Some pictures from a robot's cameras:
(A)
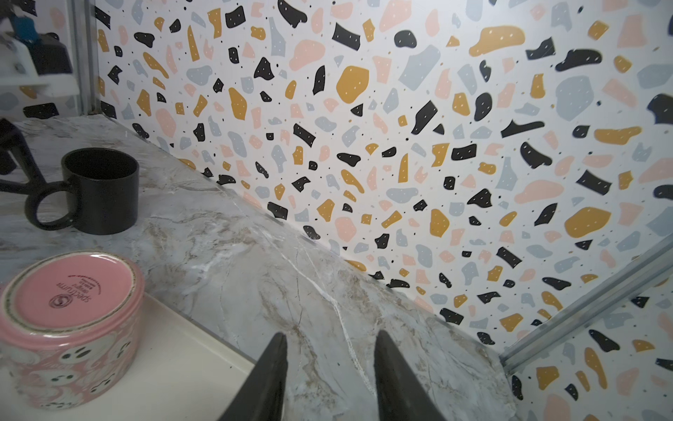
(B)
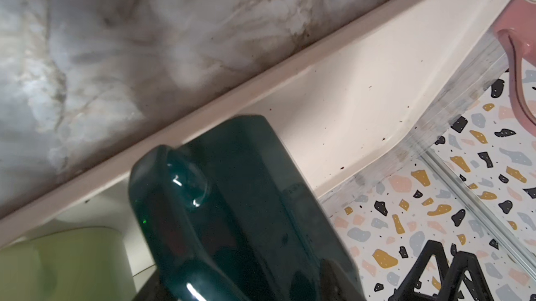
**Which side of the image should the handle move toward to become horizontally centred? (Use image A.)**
right

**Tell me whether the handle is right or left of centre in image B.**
right

